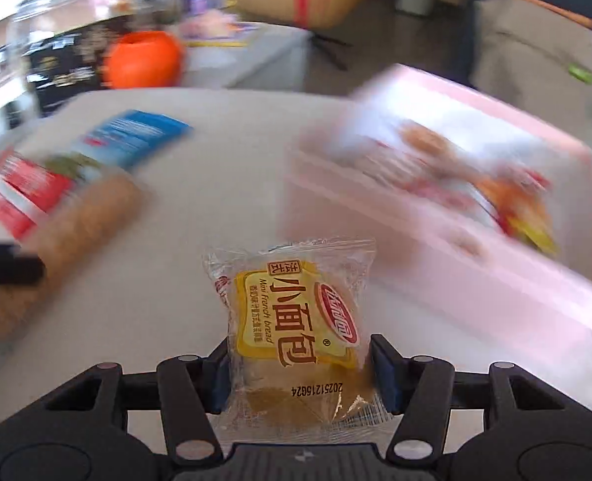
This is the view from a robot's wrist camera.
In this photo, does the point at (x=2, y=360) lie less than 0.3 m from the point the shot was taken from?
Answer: yes
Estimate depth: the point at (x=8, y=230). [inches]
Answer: The point at (x=8, y=230) sits about 8.9 in away.
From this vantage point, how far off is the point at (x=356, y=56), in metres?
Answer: Close to 2.032 m.
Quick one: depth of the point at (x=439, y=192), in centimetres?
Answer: The depth is 25.2 cm.
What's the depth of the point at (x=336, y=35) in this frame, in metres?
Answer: 2.290 m.
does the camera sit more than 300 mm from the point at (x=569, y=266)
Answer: no
